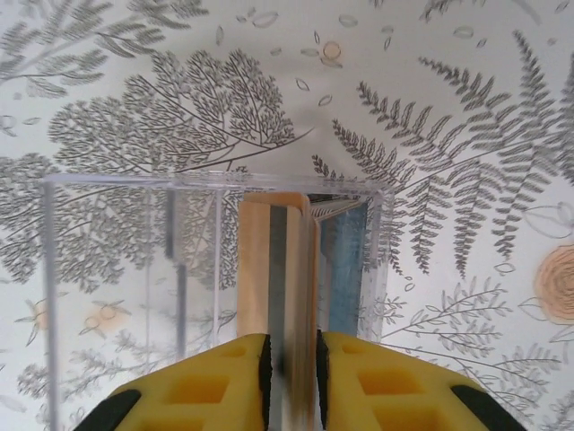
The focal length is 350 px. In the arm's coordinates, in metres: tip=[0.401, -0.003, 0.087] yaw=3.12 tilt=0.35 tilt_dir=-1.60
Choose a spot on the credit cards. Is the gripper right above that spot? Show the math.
Credit cards: at (345, 269)
Where the gripper would land: (293, 341)
Gap right in the picture ≈ 0.026 m
Gap up in the picture ≈ 0.004 m
Picture right, in the arm's axes = (cos(yaw), sin(yaw)) = (cos(3.12), sin(3.12)) = (-1.000, 0.022)
Picture up, in the arm's axes = (-sin(yaw), cos(yaw)) = (-0.022, -1.000)
Move = gap right * picture right + gap up * picture up = 0.026 * (-1.000, 0.022) + 0.004 * (-0.022, -1.000) = (-0.026, -0.003) m
New position = tip + move = (0.401, -0.003) + (-0.026, -0.003) = (0.375, -0.006) m
Length of the move = sqrt((-0.026)^2 + (-0.003)^2) = 0.026 m
Lined up (within 0.02 m)? 0.026 >= 0.02, so no
